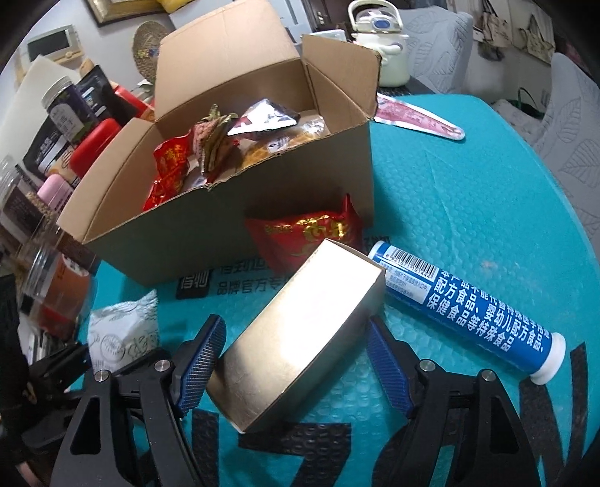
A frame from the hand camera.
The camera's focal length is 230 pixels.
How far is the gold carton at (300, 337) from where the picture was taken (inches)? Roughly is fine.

4

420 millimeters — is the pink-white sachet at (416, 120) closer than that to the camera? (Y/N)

Y

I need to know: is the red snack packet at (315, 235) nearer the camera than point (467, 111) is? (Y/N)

Y

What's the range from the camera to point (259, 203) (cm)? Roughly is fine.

13

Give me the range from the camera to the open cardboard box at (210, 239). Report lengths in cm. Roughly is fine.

15

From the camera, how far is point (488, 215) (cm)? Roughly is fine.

14

